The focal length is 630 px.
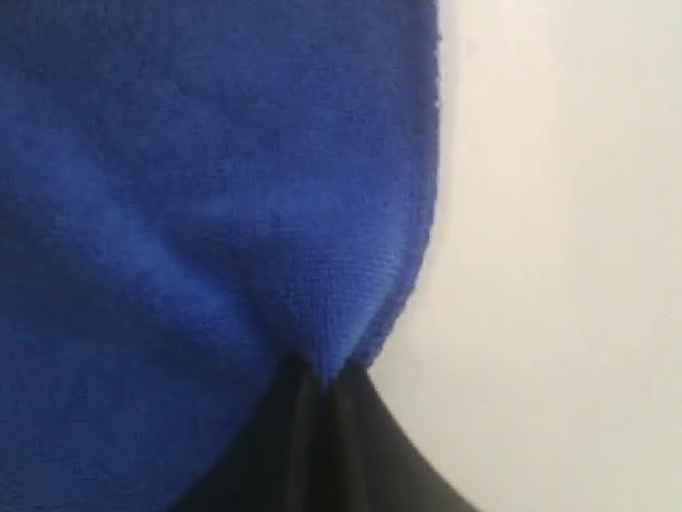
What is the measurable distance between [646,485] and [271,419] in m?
0.085

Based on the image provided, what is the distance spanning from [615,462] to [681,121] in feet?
0.227

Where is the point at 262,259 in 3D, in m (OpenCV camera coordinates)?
(-0.015, 0.001, 0.122)

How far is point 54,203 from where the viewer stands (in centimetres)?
12.1

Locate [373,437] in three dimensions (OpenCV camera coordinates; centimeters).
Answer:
(0.4, 2.5, 8.8)

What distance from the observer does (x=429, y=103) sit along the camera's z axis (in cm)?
12.8

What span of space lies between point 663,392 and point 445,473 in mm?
47

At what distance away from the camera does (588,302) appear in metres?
0.130

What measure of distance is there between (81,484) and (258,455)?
60 millimetres

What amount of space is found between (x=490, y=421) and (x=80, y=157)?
9.7cm

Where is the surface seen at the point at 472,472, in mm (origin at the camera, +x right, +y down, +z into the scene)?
(26, 44, 131)

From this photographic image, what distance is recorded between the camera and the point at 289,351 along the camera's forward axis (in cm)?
12.0

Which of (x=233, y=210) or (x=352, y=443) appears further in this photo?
(x=233, y=210)

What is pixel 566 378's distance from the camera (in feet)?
0.429

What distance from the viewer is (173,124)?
0.409 feet

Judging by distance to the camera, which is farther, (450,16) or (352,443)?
(450,16)

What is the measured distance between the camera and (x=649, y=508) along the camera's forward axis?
0.132m

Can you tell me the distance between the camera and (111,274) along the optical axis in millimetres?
121

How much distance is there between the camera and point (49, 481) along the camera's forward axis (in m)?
0.123

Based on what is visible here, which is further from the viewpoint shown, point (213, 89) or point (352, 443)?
point (213, 89)

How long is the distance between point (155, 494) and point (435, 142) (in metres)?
0.088
